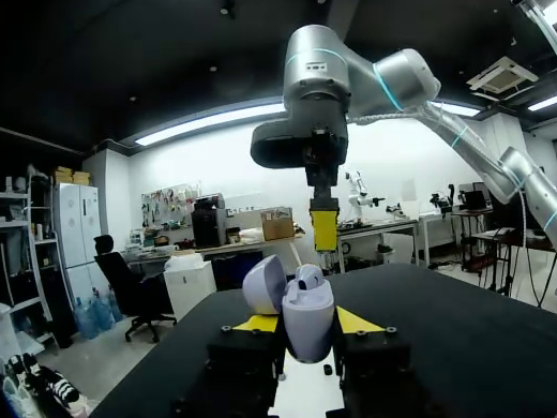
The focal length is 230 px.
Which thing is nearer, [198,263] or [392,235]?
[198,263]

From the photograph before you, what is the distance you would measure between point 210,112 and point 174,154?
3.350ft

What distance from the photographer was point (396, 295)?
1.423 feet

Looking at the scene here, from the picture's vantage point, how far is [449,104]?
2601mm

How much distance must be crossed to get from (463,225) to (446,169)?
1.26 metres

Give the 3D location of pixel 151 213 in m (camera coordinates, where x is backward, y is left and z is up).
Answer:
(-3.340, 2.123, -0.045)

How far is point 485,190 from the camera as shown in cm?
260.1

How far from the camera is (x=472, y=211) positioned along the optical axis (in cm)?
189.9

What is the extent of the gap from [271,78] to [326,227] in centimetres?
325.3

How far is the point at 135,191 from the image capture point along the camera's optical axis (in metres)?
3.43

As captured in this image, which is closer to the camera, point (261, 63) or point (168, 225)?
point (261, 63)

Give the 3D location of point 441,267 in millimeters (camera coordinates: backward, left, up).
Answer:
(-2430, -2215, -785)

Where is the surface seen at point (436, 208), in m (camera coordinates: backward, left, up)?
(-2.693, -2.262, 0.041)

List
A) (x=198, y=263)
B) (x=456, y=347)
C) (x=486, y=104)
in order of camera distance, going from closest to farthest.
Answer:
(x=456, y=347), (x=198, y=263), (x=486, y=104)

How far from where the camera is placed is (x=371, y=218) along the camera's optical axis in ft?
8.85

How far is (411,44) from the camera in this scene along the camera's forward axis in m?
2.22

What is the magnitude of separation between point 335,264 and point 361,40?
122.94 inches

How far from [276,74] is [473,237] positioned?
121.56 inches

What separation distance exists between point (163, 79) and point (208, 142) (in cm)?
128.8

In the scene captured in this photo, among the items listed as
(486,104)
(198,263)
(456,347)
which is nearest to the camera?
(456,347)

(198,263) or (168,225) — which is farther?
(168,225)

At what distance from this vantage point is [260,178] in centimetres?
320.8

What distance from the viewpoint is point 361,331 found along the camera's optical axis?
0.07 m
